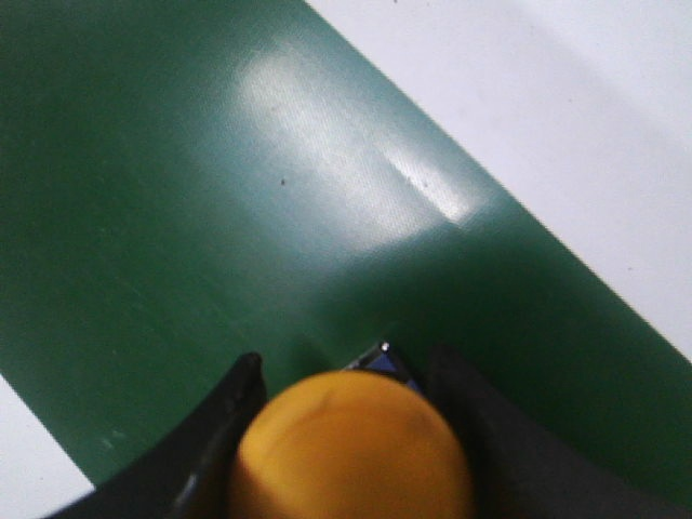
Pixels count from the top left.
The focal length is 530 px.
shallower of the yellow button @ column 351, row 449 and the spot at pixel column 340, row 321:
yellow button @ column 351, row 449
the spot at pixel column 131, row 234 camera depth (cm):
17
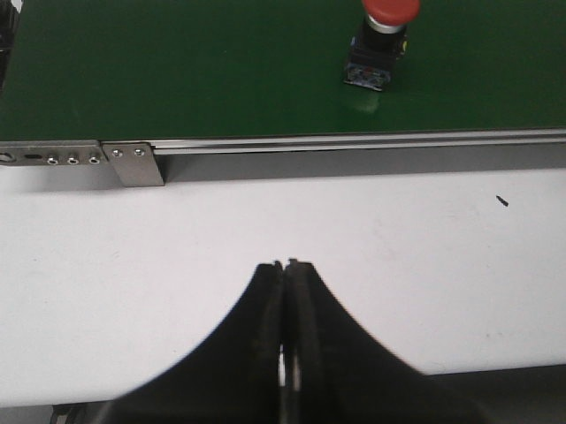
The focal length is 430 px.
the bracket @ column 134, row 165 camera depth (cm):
34
